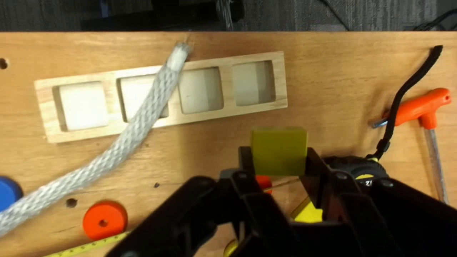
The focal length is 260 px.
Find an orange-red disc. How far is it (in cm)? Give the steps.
Position in the image: (105, 217)
Edges: (99, 202), (109, 236)
Size in pixels = sqrt((109 - 99)^2 + (236 - 202)^2) = 35 px
True size ≈ 3.4 cm
Depth = focal length * true size / size in pixels = 260 * 3.4 / 35 = 25.3 cm
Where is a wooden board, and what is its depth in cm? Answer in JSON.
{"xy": [230, 86], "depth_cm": 24.2}
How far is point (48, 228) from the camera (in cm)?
24.2
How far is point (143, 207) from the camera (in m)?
0.26
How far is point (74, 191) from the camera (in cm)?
24.2
